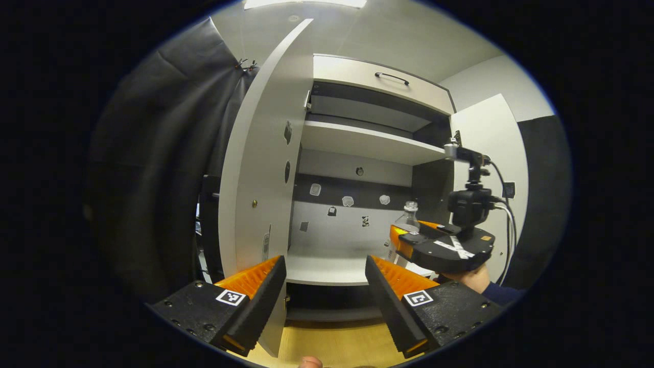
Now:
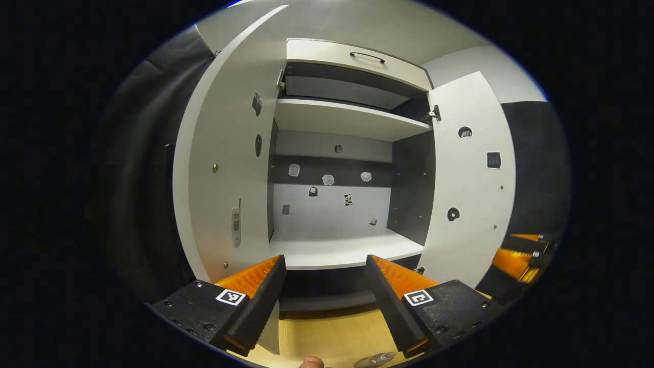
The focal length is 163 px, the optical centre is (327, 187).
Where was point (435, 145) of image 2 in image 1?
[454, 172]
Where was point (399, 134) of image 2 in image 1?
[420, 159]
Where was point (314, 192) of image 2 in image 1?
[333, 212]
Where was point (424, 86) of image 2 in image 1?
[446, 110]
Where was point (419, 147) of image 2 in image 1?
[439, 172]
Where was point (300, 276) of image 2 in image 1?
[309, 290]
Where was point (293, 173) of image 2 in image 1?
[314, 192]
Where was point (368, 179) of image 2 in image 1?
[386, 202]
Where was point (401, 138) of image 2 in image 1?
[421, 162]
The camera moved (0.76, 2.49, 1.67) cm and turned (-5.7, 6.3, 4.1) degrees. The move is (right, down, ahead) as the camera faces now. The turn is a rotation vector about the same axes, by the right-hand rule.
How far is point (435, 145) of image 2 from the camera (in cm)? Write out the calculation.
Same point in image 1: (454, 172)
Lens distortion: too large to triangulate
Depth by eye ≈ 41.5 cm
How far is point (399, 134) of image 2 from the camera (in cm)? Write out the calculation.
Same point in image 1: (420, 159)
Lens distortion: too large to triangulate
Depth by eye ≈ 53.8 cm
